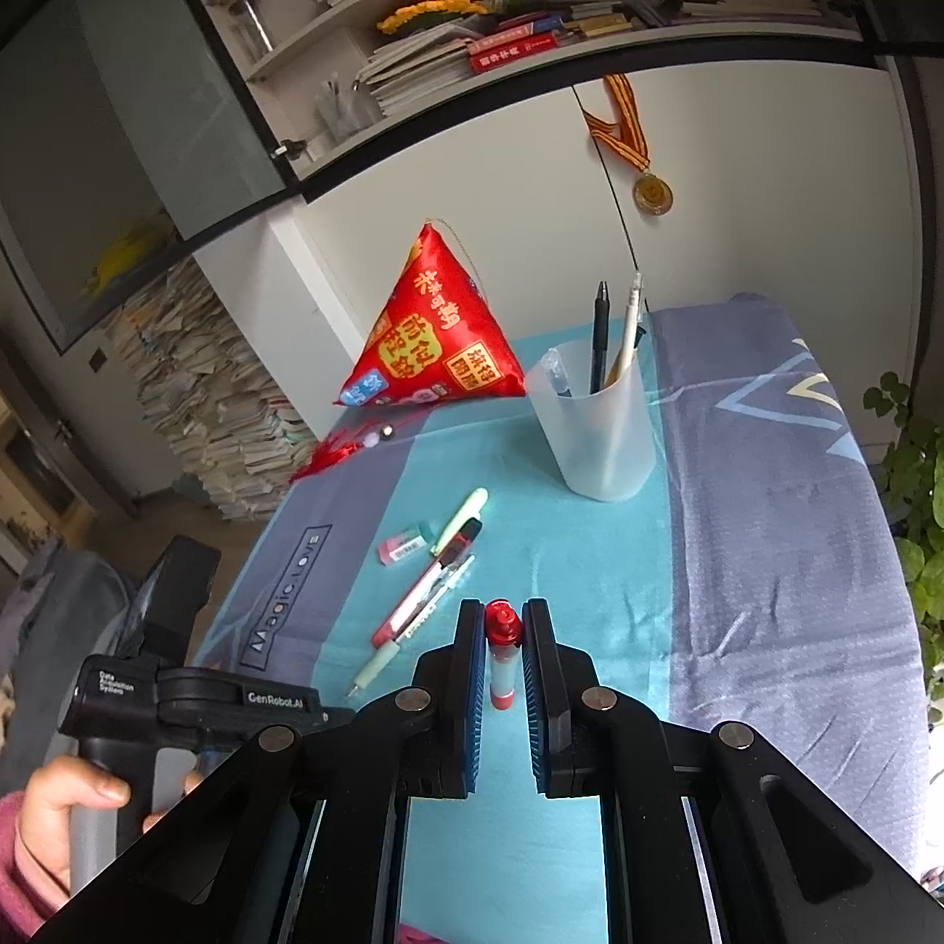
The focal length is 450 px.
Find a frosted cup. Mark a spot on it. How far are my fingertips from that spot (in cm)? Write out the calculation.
Where the fingertips would meet: at (505, 619), depth ≈ 12.9 cm
Frosted cup: at (600, 437), depth ≈ 27.4 cm
Forward = object depth - fingertip depth = 27.4 - 12.9 = 14.5 cm
Right of the fingertips ≈ 6.1 cm
Down from the fingertips ≈ -7.3 cm
Total distance = √(forward² + right² + down²) = √(14.5² + 6.1² + (-7.3)²) = 17.3 cm
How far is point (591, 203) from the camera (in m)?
0.56
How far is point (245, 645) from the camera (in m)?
0.35
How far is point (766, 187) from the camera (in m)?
0.46
